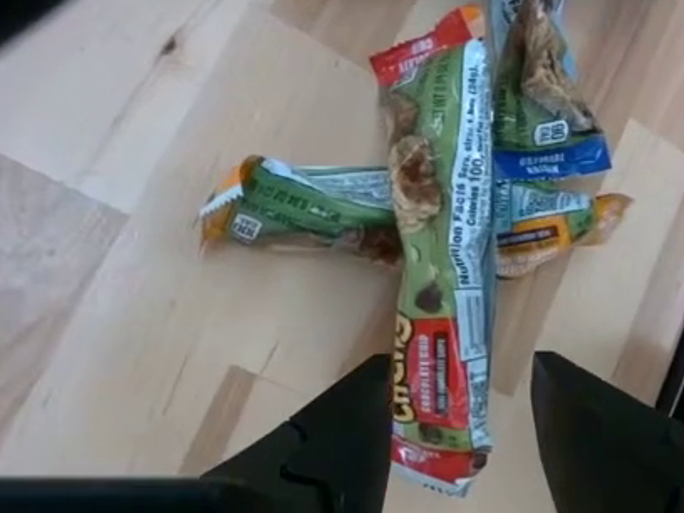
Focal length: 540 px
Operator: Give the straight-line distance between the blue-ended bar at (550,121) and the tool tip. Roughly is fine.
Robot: approximately 10 cm
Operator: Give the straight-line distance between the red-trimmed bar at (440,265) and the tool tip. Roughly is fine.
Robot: approximately 4 cm
